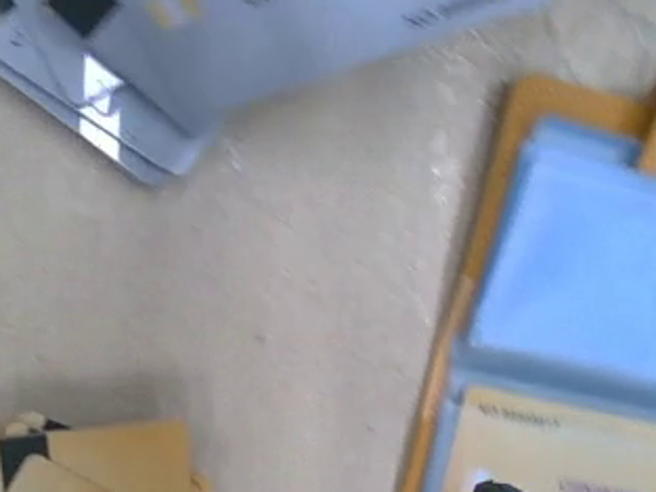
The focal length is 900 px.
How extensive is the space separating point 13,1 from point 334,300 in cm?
11.4

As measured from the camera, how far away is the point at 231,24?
0.658 feet

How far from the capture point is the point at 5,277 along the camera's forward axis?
23.8 centimetres

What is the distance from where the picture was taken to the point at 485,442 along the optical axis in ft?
0.851

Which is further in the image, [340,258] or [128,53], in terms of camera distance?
[340,258]

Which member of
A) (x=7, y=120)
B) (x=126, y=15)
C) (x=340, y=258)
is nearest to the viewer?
(x=126, y=15)

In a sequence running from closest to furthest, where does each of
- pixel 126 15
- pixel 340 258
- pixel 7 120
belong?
pixel 126 15 < pixel 7 120 < pixel 340 258

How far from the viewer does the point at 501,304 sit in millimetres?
253

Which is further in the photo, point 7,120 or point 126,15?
point 7,120

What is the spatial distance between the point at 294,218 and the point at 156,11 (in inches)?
2.94

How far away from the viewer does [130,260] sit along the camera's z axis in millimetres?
245

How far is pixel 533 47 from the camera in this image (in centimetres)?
27.1

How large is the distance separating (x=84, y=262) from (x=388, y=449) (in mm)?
103

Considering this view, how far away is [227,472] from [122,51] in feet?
0.388

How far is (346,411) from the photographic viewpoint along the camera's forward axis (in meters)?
0.259

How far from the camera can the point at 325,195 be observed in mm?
257

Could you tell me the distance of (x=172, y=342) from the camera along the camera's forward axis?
0.248 metres

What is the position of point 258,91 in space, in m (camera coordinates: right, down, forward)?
(-0.016, -0.035, 0.211)

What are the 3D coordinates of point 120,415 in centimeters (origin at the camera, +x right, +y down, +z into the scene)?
(-5.8, 4.7, 24.5)

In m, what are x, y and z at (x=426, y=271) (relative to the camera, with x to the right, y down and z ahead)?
(0.028, 0.008, 0.265)

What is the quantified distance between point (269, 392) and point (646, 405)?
11.2 cm

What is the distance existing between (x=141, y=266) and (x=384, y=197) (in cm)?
7.1

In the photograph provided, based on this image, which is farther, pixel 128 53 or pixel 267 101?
pixel 267 101
